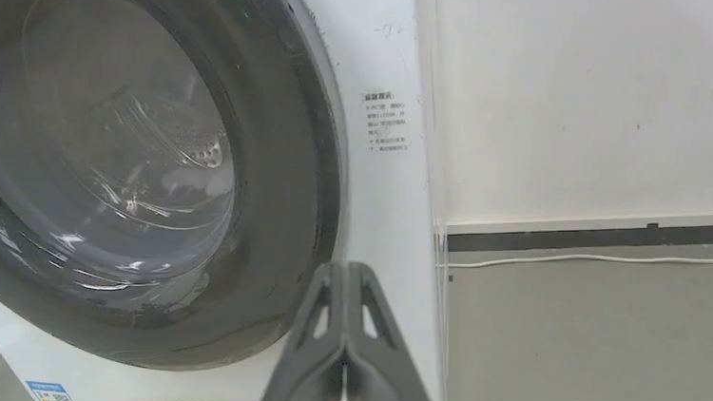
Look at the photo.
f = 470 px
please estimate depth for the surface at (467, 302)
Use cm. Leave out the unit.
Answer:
88.6
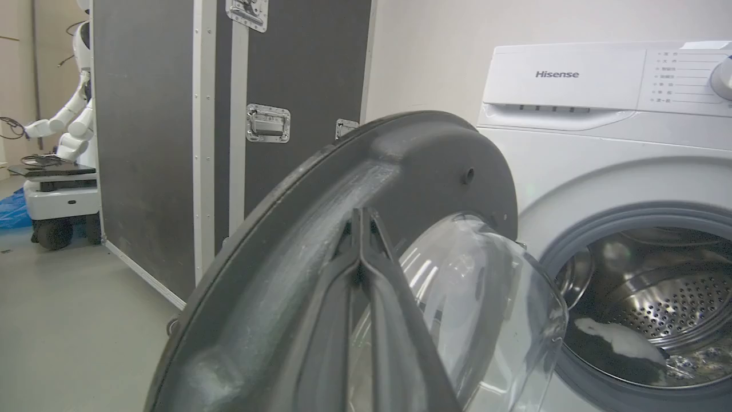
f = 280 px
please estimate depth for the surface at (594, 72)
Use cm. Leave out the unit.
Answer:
37.3
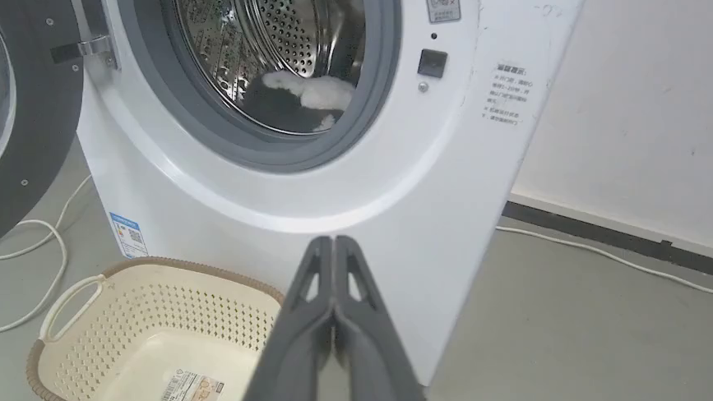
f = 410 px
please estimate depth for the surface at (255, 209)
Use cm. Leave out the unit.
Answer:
55.1
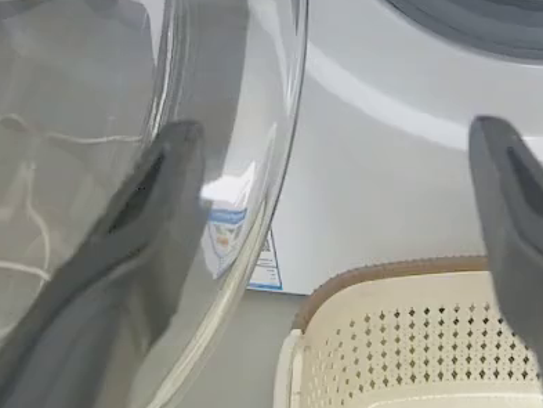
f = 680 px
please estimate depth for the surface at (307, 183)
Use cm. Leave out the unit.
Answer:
58.6
